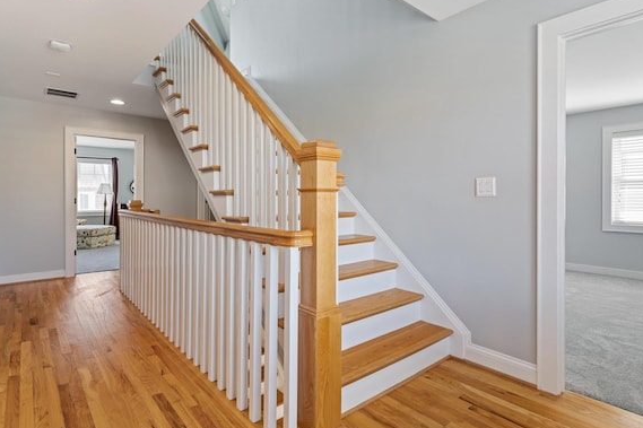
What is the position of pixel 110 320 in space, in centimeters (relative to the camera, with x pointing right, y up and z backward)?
(-174, -87, -295)

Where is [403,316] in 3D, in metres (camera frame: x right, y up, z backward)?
(0.54, -0.67, -2.35)

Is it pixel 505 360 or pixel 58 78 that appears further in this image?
pixel 58 78

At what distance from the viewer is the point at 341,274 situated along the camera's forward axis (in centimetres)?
225

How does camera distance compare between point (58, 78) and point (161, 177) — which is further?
point (161, 177)

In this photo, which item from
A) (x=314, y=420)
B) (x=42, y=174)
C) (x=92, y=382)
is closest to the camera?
(x=314, y=420)

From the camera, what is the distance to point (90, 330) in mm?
2726

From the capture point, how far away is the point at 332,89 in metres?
3.29

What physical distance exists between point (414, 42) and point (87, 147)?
373 inches

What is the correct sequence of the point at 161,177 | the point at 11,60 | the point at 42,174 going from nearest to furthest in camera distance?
the point at 11,60, the point at 42,174, the point at 161,177

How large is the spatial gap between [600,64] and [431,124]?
7.37ft

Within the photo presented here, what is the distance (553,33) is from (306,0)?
2.56 meters

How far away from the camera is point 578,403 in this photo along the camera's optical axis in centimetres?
178

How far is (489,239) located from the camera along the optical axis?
2146 millimetres

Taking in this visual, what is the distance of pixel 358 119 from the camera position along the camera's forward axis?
300cm

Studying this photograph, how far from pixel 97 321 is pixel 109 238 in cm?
572

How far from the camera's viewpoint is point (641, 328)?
2.81 metres

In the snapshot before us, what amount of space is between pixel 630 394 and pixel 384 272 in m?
1.43

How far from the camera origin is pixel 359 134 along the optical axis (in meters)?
2.99

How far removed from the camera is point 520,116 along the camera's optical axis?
1.97 metres

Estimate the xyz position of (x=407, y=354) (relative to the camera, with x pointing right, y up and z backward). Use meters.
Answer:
(0.48, -0.78, -1.99)

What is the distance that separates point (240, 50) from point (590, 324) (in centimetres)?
487

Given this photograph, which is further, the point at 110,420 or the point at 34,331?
the point at 34,331
